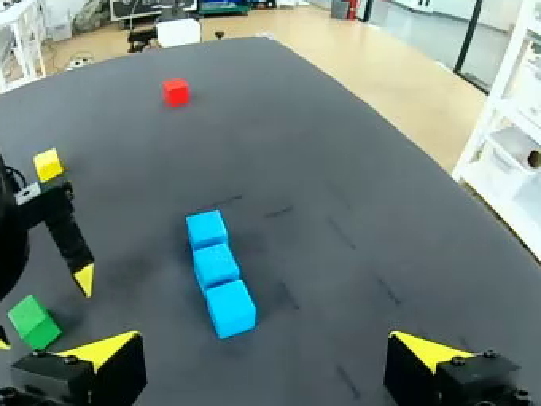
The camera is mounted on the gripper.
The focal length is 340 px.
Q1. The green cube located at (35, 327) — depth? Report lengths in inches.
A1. 7.9

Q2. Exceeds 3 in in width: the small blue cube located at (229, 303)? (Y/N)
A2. N

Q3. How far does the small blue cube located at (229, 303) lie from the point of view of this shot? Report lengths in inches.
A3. 9.4

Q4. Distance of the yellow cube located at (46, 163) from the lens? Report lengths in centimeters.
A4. 32.2

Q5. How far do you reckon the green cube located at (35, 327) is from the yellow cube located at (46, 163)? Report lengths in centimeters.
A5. 20.9

